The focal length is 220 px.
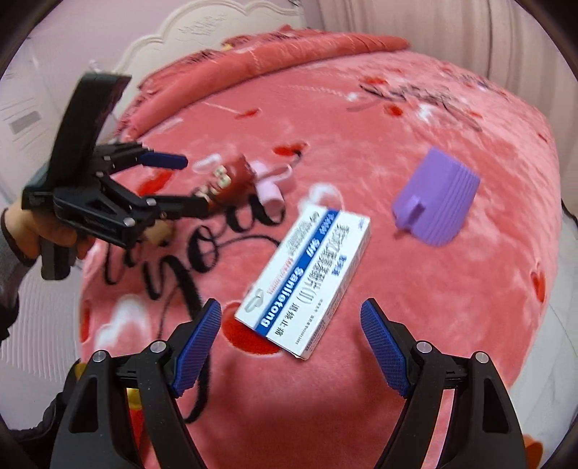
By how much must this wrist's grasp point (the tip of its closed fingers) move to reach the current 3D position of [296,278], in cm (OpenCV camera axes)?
(0.4, -1.4, 1.9)

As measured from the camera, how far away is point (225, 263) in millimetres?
194

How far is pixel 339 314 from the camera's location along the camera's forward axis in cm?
14.6

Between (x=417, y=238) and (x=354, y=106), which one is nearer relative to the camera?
(x=417, y=238)

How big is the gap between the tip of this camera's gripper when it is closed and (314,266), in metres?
0.035

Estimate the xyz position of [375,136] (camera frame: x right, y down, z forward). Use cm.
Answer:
(12.2, -15.1, 26.7)

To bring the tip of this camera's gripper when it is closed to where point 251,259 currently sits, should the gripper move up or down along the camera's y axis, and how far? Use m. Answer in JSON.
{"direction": "up", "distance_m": 0.024}

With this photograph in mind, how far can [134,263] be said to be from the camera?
219 millimetres

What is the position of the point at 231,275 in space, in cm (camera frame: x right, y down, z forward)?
(-4.9, 2.6, 18.5)

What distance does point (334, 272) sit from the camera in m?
0.143

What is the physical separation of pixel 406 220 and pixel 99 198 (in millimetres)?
229

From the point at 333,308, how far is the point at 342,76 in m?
0.662

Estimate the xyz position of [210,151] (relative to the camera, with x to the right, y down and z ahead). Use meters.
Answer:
(-0.127, -0.153, 0.329)

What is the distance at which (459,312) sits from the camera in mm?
125

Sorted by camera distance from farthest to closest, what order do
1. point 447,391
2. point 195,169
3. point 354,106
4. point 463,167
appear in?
point 354,106 → point 195,169 → point 463,167 → point 447,391

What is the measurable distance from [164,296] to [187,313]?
0.116 feet

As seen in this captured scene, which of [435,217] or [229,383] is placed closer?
[229,383]

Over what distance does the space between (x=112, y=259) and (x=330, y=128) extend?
361 millimetres

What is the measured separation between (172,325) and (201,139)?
35.0 cm

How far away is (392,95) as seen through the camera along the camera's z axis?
367 mm

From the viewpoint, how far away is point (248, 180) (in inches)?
8.48

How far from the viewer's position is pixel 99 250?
252 millimetres

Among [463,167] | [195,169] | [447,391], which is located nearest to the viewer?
[447,391]

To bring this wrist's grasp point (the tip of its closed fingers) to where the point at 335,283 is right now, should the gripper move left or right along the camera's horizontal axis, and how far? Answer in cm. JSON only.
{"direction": "right", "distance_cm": 2.9}

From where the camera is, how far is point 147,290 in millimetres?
192

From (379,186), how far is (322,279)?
0.413 feet

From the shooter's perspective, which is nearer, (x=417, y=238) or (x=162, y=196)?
(x=162, y=196)
